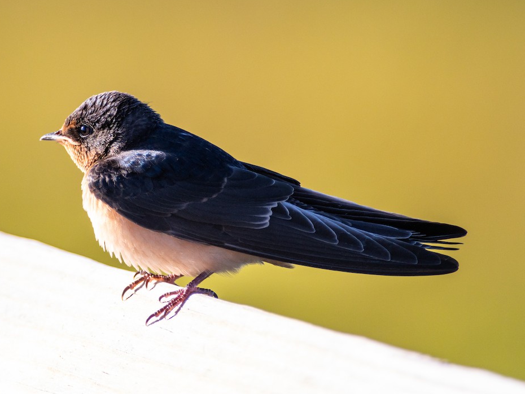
Q: What would the barn swallow measure tip to tip, in mm? Roughly is fine. Digits only.
A: 140
Q: is the barn swallow over 80 mm wide
A: no
Q: Give the depth of the barn swallow relative to the camera. Use mm. Roughly is fine. Digits only.
A: 382
